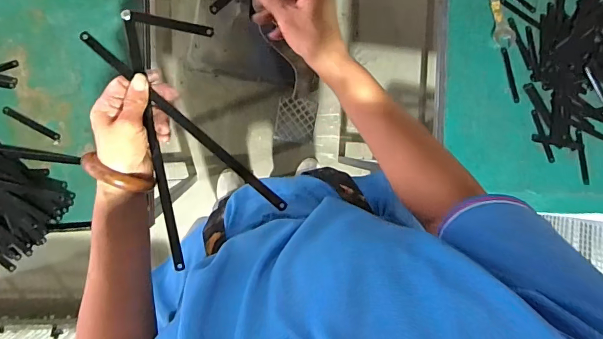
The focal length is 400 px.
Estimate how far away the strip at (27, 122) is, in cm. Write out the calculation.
Edges: (2, 108), (60, 139)
Physical span: about 11.2 cm
Span in pixels = sqrt((60 - 2)^2 + (139 - 108)^2) = 66 px
Distance from the camera = focal length * physical span / span in pixels = 400 * 11.2 / 66 = 67.9 cm
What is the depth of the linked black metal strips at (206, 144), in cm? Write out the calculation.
Edges: (79, 34), (181, 250)
Physical span: about 27.3 cm
Span in pixels = sqrt((181 - 79)^2 + (250 - 34)^2) = 239 px
Distance from the camera = focal length * physical span / span in pixels = 400 * 27.3 / 239 = 45.7 cm
